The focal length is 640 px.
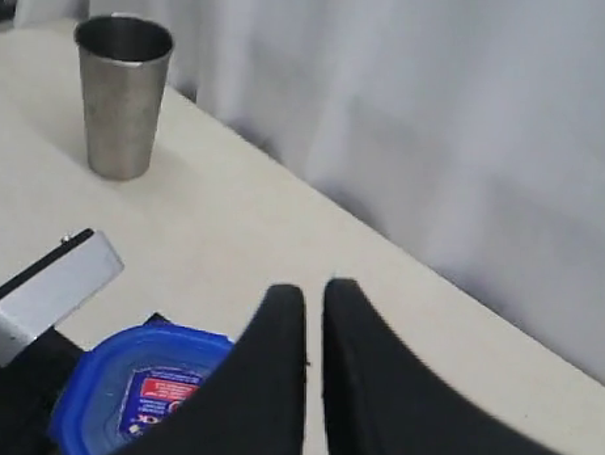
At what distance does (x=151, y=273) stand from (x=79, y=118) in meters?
0.240

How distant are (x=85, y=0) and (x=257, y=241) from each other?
477 mm

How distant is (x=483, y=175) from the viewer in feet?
2.024

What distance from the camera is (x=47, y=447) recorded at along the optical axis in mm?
307

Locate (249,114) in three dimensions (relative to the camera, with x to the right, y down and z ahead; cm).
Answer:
(-6.7, -14.2, 80.2)

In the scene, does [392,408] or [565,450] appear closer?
[392,408]

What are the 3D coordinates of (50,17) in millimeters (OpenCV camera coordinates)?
(-345, -287, 862)

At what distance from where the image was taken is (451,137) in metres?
0.621

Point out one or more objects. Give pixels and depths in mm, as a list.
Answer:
- blue lid (139, 394): 303 mm
- steel cup (122, 92): 614 mm

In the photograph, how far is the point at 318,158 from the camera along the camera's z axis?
754 millimetres

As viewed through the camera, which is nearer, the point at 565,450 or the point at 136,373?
the point at 136,373

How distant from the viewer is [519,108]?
56.2 cm

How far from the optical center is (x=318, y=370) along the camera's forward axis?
0.577 m

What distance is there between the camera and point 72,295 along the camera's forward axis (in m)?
0.309

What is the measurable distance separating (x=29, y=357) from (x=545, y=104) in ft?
1.440

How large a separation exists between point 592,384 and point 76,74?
26.43 inches

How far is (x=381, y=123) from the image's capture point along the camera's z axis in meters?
0.669

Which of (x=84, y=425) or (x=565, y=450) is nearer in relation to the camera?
(x=84, y=425)
